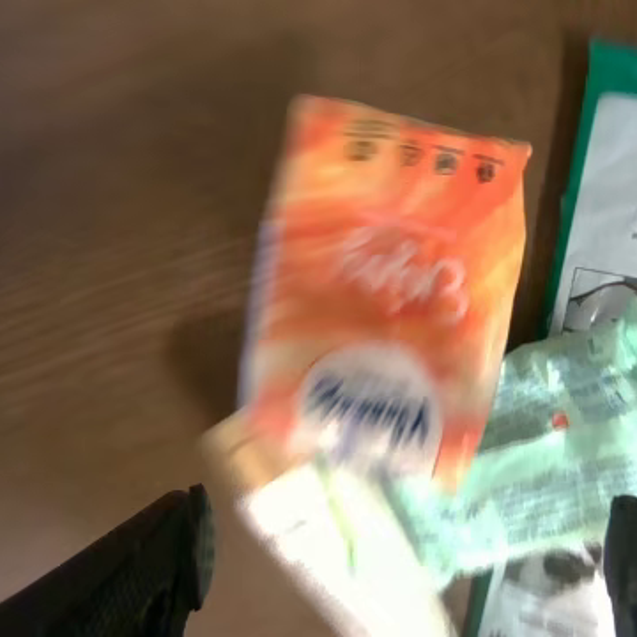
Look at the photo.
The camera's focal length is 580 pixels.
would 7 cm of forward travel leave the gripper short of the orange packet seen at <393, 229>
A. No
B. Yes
A
